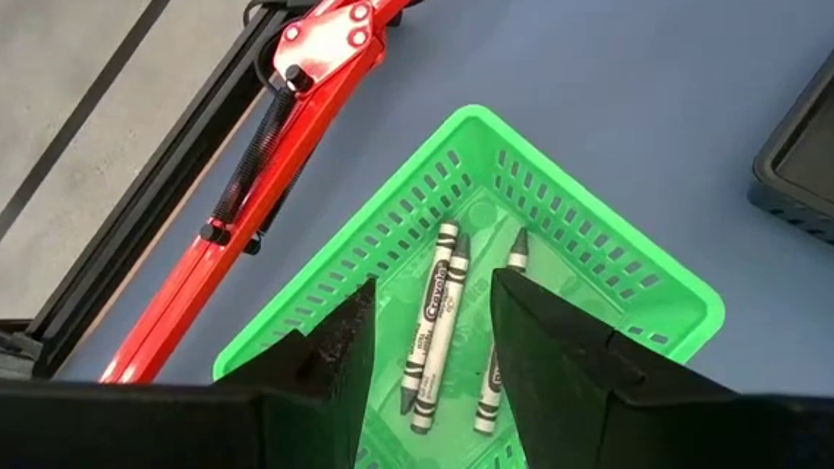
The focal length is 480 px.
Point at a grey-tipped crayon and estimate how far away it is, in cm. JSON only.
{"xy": [427, 397], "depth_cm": 21.1}
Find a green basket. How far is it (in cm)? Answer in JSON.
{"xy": [477, 178], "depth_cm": 22.4}
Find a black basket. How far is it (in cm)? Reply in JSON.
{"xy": [795, 189], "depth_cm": 15.1}
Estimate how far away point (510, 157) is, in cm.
18.6
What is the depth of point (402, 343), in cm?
22.6
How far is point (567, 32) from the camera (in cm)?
23.9
